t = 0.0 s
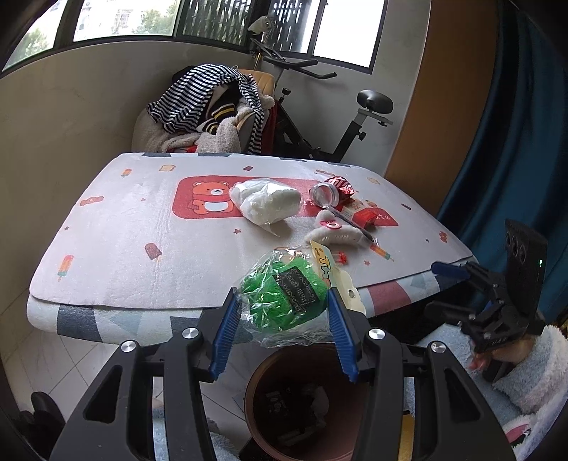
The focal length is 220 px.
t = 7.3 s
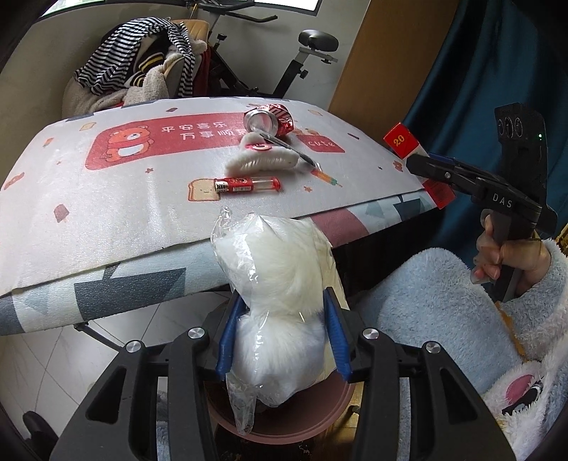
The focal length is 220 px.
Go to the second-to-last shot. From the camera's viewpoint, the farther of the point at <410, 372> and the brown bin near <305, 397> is the brown bin near <305, 397>.
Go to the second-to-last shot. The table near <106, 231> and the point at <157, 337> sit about two hundred twenty millimetres from each other.
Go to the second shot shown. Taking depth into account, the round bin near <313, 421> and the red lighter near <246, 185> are three hundred sixty-four millimetres apart.
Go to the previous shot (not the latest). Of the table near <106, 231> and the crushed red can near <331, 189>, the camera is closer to the table.
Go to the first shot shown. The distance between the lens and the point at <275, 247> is three hundred forty-three millimetres.
